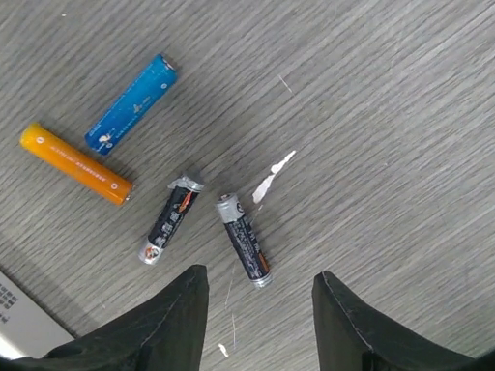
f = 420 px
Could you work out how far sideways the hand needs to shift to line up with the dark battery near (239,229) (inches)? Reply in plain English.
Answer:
The side offset from the fingertips to the dark battery near (239,229) works out to 0.3 inches left.
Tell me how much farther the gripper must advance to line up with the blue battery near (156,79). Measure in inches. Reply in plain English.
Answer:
Projected onto the approach axis, the distance from the fingertips to the blue battery near (156,79) comes to 2.1 inches.
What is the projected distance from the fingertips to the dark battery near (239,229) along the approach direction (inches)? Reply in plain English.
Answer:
The remaining forward travel before the fingers are even with the dark battery near (239,229) is 1.1 inches.
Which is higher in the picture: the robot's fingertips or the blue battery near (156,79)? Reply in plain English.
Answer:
The blue battery near (156,79) is higher in the picture.
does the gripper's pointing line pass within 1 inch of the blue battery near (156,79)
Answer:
no
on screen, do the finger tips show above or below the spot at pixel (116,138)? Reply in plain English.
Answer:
The finger tips appear below the spot at pixel (116,138) in the camera image.
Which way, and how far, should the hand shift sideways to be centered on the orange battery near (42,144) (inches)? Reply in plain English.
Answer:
The left/right displacement of the orange battery near (42,144) relative to the tool tip is 3.2 inches left.
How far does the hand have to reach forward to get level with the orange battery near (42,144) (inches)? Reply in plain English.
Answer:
Along the tool axis, the orange battery near (42,144) sits beyond the tool tip by 1.6 inches.
